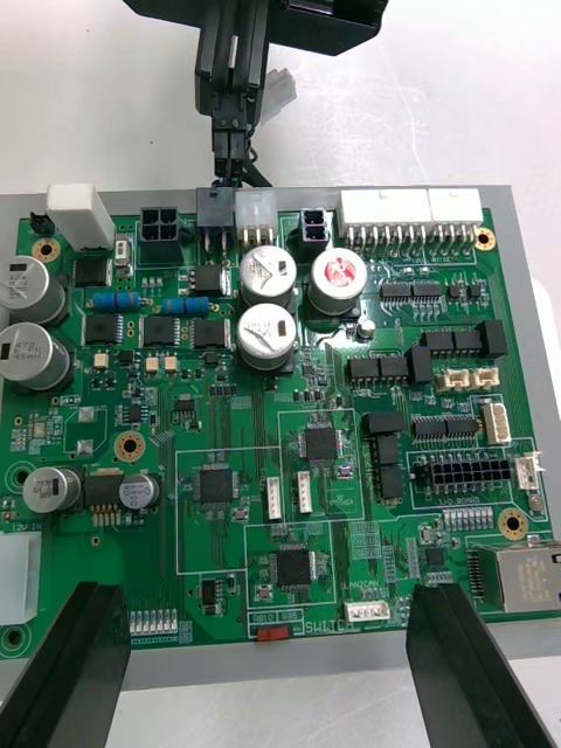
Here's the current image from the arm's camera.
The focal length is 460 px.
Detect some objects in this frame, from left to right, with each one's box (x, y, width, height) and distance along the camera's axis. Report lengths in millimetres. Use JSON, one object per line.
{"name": "green circuit board", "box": [0, 210, 552, 448], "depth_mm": 138}
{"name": "gray flat plate", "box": [0, 187, 561, 510], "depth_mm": 132}
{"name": "clear plastic connector", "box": [235, 189, 43, 58], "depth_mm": 156}

